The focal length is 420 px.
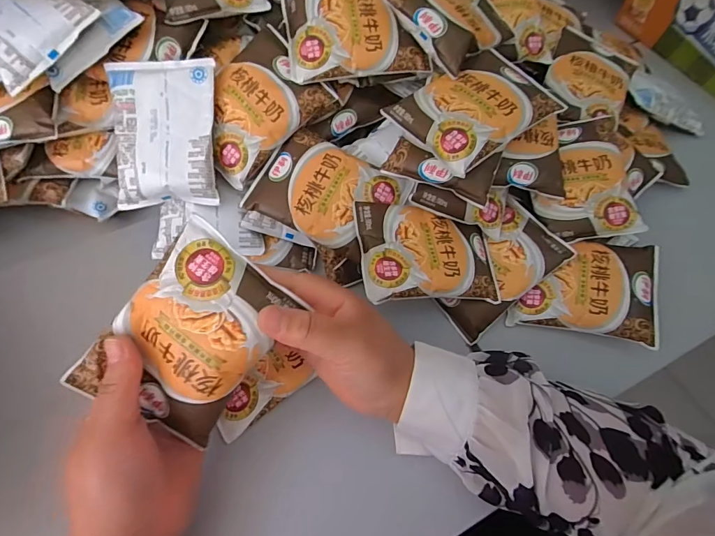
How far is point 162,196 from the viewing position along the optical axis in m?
0.393

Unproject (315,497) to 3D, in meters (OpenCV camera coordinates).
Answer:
(-0.034, 0.189, 0.346)

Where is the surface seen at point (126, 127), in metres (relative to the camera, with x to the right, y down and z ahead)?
(-0.206, -0.127, 0.385)

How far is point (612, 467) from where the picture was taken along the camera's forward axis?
264 mm

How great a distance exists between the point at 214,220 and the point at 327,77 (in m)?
0.171

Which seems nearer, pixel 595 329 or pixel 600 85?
pixel 595 329

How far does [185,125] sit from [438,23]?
244mm

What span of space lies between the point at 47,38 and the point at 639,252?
556 mm

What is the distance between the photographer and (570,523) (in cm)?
27.8

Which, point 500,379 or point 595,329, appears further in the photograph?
point 595,329

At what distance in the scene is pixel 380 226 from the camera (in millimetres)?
373

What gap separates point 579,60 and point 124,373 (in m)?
0.517

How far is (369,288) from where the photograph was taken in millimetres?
346

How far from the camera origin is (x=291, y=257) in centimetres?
42.5

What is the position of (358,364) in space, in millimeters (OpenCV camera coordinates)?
(1, 62, 268)

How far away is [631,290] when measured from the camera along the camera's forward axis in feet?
1.201

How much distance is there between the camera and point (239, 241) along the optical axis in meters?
0.409

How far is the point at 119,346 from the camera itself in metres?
0.266

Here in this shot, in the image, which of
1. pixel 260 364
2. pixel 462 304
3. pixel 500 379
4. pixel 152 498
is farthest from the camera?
pixel 462 304

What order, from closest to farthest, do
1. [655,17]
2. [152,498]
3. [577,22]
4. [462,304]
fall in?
[152,498]
[462,304]
[577,22]
[655,17]

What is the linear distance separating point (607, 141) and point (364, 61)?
0.254m

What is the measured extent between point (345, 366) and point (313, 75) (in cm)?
26.7

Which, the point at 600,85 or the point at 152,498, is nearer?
the point at 152,498
